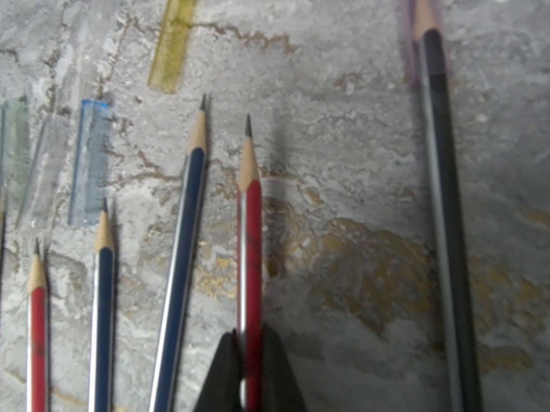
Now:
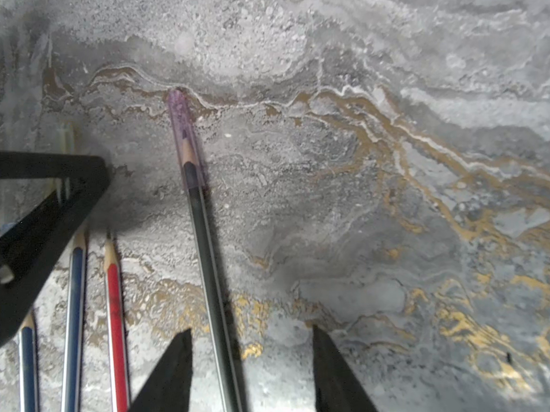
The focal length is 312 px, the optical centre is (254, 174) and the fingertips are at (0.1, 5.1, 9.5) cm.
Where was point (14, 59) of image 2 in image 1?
out of view
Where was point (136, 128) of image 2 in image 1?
out of view
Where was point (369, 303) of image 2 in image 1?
out of view
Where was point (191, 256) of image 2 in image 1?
[397, 191]
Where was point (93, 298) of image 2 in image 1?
[211, 226]
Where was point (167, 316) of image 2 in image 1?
[341, 275]
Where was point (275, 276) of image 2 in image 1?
out of view
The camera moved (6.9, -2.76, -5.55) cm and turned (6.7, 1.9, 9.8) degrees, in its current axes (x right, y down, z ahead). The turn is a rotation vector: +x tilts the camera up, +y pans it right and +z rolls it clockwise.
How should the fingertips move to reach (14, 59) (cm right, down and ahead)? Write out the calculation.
Match in image 1: out of view, so can't triangulate
Depth ~ 20.9 cm
Right of the camera ~ -16.1 cm
Down from the camera ~ -7.2 cm
Offset = (right, down, depth) - fingertips = (-16.1, -7.2, 20.9) - (0.1, 5.1, 9.5) = (-16.2, -12.3, 11.4) cm
Is that point where the fingertips would close? no
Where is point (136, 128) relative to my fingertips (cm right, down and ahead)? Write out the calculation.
Match in image 1: out of view, so can't triangulate
Depth ~ 16.6 cm
Right of the camera = (x - centre x) * depth / focal length = (136 - 254) * 16.6 / 312 = -6.3 cm
Down from the camera = (y - centre y) * depth / focal length = (128 - 174) * 16.6 / 312 = -2.4 cm
Offset = (right, down, depth) - fingertips = (-6.3, -2.4, 16.6) - (0.1, 5.1, 9.5) = (-6.4, -7.5, 7.1) cm
Is that point where the fingertips would close? no
